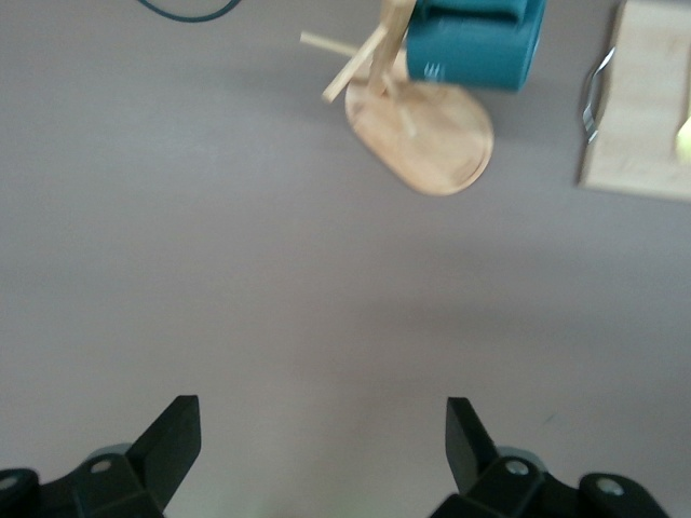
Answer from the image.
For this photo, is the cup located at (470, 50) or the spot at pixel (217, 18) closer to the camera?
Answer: That would be the cup located at (470, 50).
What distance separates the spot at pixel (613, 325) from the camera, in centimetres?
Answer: About 62.8cm from the camera.
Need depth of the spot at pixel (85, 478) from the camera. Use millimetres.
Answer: Approximately 100mm.
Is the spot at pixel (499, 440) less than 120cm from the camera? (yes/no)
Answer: yes
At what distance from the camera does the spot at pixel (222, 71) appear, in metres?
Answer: Somewhere near 0.562m.
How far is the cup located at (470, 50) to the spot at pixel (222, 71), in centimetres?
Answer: They're about 36.5cm apart.
